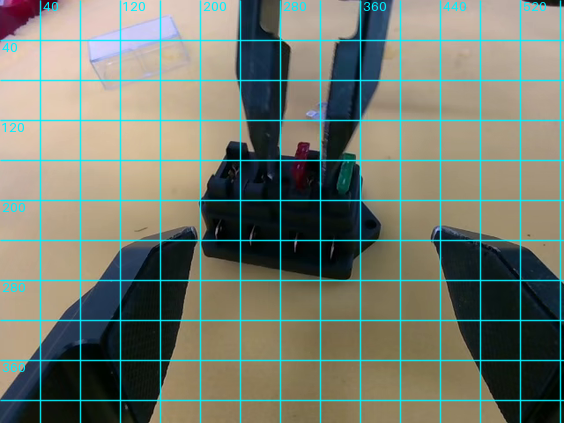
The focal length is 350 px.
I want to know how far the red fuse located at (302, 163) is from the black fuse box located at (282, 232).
30 millimetres
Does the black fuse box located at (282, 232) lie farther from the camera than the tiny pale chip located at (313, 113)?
No
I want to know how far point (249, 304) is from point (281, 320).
16 millimetres
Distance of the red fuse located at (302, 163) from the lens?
138 millimetres
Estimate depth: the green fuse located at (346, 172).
132 millimetres
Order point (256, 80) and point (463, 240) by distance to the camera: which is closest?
Point (463, 240)
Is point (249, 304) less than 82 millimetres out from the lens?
No
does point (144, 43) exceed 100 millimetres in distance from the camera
Yes
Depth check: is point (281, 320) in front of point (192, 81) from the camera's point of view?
Yes
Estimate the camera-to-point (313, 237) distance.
144 millimetres
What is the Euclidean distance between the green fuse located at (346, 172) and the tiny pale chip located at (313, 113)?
92 millimetres
